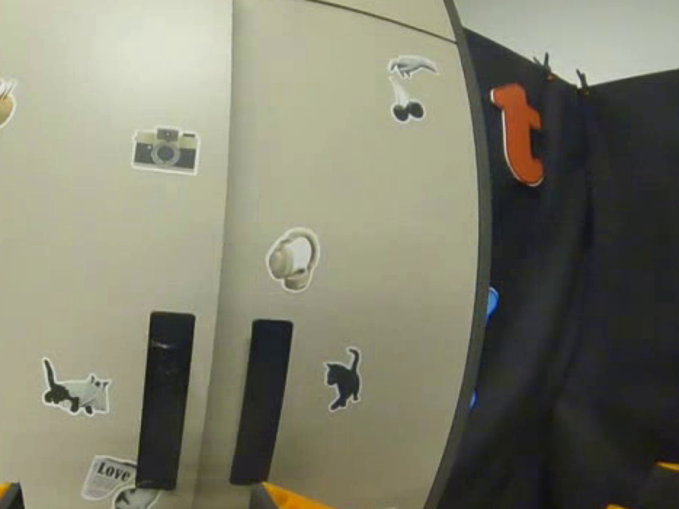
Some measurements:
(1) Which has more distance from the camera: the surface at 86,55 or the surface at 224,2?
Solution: The surface at 224,2
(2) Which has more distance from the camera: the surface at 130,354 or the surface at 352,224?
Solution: The surface at 352,224
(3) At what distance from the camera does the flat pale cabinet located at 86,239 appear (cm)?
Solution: About 27.6 centimeters
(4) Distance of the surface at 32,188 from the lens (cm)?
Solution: About 26.1 centimeters
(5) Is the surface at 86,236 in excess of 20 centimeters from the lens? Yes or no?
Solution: Yes
